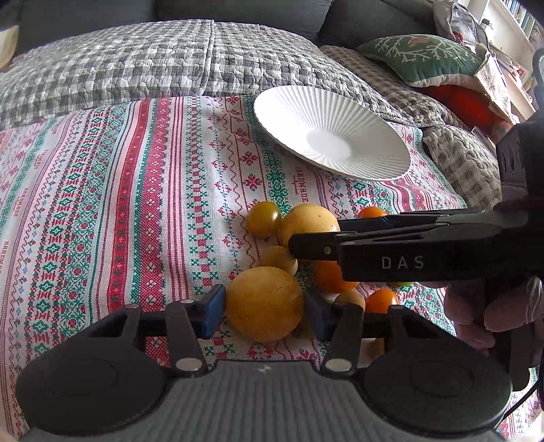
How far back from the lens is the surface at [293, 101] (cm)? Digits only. 32.7
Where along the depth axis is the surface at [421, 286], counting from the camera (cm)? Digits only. 21.0
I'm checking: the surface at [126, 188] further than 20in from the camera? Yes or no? no
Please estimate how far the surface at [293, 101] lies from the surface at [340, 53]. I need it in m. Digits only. 0.536
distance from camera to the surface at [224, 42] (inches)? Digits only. 15.1
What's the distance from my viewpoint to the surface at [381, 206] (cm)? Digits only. 27.0
